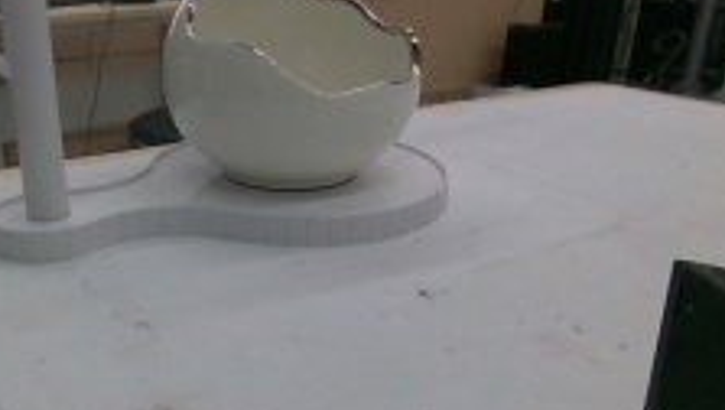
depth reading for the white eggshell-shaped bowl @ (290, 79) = 32.1 cm
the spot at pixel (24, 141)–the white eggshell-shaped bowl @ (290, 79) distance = 12.3 cm
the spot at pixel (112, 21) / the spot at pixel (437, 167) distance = 120.7 cm
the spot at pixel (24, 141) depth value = 29.7 cm
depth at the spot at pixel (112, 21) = 143.0 cm
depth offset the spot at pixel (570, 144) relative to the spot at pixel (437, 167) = 12.0 cm
